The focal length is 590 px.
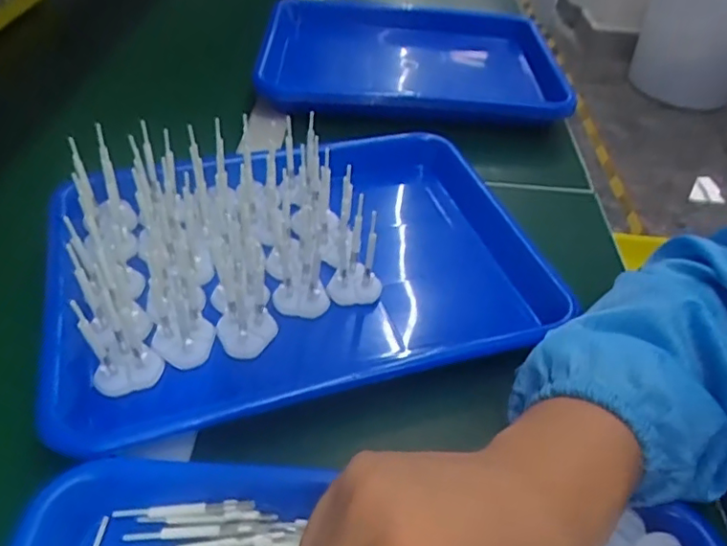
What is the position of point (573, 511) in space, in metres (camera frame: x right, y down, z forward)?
(0.079, 0.089, 0.221)

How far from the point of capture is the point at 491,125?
0.617m

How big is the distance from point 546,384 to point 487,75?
622 millimetres

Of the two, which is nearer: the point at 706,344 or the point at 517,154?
the point at 706,344

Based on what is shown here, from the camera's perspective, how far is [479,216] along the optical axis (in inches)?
19.26

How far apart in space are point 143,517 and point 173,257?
0.174m

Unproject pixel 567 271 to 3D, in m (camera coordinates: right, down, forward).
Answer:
(0.183, -0.002, 0.522)

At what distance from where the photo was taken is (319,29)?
2.430ft

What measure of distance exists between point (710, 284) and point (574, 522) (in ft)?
0.606

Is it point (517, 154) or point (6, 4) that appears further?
point (6, 4)

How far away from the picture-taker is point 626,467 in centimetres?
24.5

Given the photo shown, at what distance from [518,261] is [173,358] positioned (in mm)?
262

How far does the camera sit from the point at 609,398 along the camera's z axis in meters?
0.270

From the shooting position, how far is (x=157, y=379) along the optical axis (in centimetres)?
35.9

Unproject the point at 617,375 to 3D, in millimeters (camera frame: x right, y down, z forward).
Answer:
(122, 49, 279)

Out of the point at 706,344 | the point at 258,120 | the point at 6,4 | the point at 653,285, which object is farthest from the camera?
the point at 6,4

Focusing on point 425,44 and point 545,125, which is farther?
point 425,44

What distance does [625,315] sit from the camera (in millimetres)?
311

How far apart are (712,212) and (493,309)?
1.733 metres

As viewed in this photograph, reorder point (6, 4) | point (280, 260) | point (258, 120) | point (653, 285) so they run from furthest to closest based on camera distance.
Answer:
1. point (6, 4)
2. point (258, 120)
3. point (280, 260)
4. point (653, 285)

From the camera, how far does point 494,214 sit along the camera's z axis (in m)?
0.479

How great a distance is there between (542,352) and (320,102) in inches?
15.28

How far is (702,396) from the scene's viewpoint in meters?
0.279
